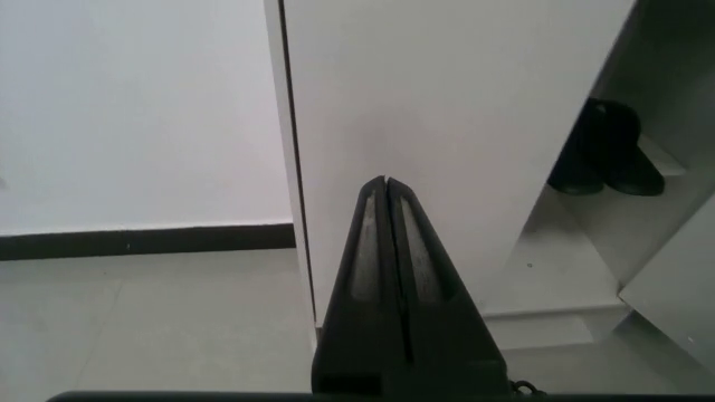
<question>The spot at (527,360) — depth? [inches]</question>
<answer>23.9in.</answer>
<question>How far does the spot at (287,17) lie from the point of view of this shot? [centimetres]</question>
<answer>21.6cm.</answer>
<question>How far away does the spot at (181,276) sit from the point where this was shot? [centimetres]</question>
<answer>70.0cm.</answer>
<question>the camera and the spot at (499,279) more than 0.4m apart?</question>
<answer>Yes.</answer>
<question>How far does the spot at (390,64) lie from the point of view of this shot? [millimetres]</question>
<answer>245mm.</answer>
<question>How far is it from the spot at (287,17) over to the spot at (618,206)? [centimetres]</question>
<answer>56.5cm.</answer>
